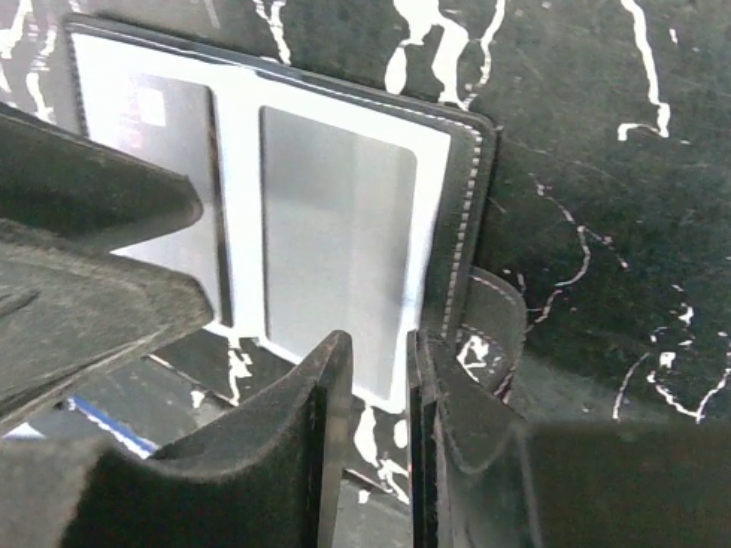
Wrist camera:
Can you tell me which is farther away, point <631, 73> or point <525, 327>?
Point <525, 327>

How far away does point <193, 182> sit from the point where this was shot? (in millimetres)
Approx. 192 millimeters

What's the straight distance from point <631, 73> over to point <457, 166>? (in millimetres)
Approx. 44 millimeters

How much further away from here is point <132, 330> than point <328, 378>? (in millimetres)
Approx. 22 millimeters

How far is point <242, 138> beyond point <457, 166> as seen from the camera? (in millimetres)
Approx. 29 millimeters

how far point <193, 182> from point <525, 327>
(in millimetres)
Approx. 114 millimeters

